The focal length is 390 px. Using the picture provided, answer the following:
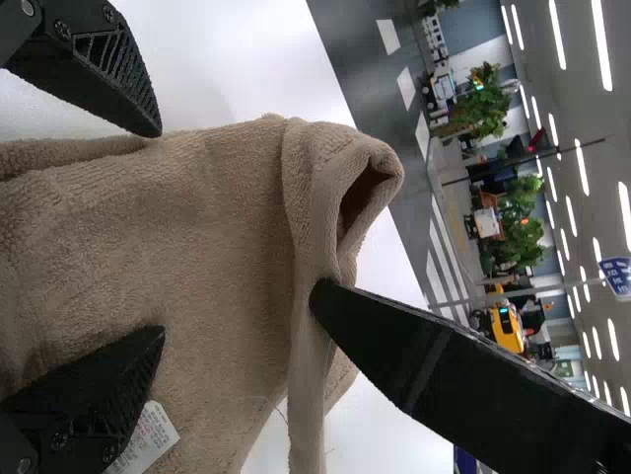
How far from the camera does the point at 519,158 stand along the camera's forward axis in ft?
20.513

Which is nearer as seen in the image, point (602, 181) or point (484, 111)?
point (602, 181)

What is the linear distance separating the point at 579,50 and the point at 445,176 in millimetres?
2895

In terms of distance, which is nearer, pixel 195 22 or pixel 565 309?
pixel 195 22

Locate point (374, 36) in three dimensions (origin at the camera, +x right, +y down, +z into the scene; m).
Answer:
(0.862, -2.864, 5.594)

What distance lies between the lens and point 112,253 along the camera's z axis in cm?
18.6

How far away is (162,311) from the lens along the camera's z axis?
204 mm

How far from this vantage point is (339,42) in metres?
4.015

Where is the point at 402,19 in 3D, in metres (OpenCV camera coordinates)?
(1.959, -4.766, 8.564)

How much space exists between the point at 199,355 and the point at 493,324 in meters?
7.473

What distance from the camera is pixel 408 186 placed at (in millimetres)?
5153

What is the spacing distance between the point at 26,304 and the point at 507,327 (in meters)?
7.596

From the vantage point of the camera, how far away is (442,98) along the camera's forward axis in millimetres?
8851

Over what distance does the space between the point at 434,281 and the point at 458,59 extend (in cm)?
899.1

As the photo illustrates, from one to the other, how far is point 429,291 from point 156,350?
15.687 ft

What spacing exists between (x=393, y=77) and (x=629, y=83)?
301.4cm

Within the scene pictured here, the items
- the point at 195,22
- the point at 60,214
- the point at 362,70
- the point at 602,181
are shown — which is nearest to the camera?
the point at 60,214

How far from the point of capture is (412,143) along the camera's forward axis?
6116 millimetres

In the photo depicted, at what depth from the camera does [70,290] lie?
0.562 feet

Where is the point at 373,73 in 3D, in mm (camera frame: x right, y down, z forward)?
(750, -2050, 4960)

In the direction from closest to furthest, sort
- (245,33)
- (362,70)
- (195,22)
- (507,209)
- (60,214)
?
(60,214) < (195,22) < (245,33) < (362,70) < (507,209)

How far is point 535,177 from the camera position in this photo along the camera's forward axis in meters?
10.750

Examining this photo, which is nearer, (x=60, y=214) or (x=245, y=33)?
(x=60, y=214)
